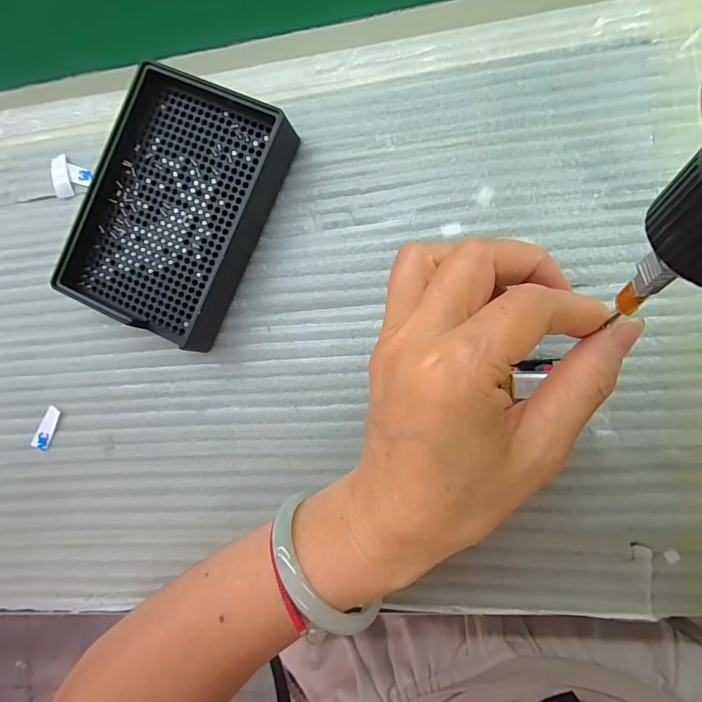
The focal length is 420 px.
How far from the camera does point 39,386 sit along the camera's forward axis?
26.4 cm

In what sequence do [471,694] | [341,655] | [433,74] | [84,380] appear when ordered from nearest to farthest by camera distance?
1. [433,74]
2. [84,380]
3. [471,694]
4. [341,655]

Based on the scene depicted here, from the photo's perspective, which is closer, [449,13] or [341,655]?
[449,13]

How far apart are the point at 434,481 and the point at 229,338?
0.159 metres

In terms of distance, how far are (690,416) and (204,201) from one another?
27.9cm

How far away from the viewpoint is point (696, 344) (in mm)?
212

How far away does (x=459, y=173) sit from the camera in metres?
0.227

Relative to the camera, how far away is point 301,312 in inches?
9.58

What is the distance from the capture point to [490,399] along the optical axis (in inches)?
4.94

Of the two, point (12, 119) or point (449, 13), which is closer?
point (449, 13)

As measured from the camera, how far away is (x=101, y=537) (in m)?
0.258

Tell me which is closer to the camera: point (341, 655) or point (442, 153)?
point (442, 153)

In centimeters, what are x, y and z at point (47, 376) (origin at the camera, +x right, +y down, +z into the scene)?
(-18.9, 1.6, 26.2)

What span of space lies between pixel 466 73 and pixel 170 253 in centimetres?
19.2

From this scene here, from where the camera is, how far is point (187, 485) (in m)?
0.252

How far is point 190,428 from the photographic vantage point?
251mm

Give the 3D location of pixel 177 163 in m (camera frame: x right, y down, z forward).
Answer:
(-0.098, -0.106, 0.238)

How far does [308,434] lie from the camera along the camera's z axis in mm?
238

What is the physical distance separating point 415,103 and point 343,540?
0.740ft

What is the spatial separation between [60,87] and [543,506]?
38.1cm

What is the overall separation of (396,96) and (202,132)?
0.111 m

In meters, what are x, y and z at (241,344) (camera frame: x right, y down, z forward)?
(-0.064, -0.004, 0.248)

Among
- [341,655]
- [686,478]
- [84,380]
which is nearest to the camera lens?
[686,478]
